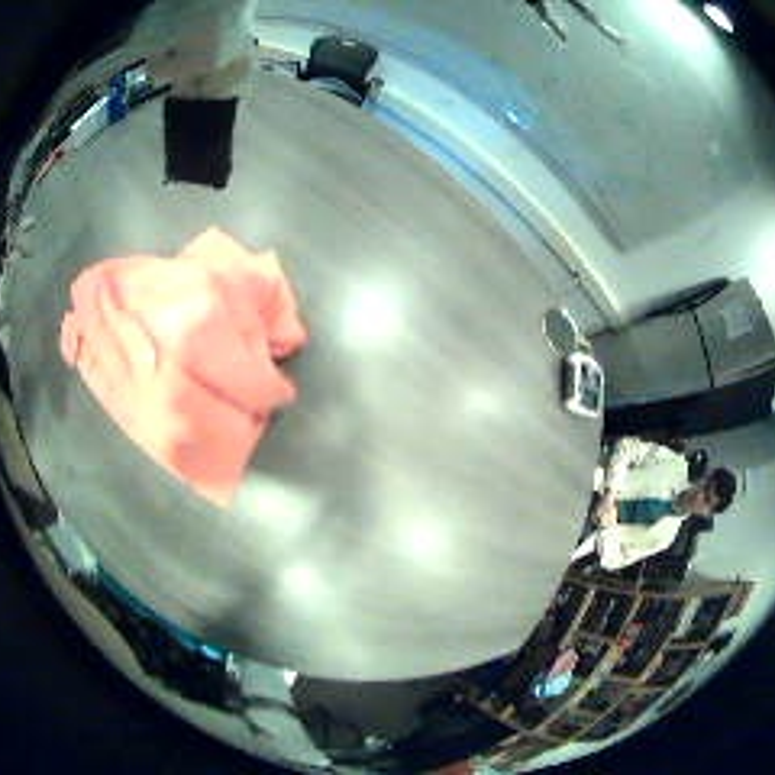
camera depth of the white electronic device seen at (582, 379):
558 mm
